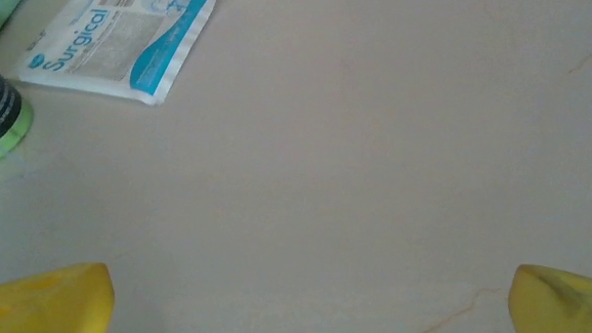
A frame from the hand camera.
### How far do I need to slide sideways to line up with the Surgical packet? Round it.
4 inches left.

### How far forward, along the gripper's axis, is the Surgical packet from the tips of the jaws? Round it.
7 inches.

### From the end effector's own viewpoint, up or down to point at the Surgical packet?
Up.

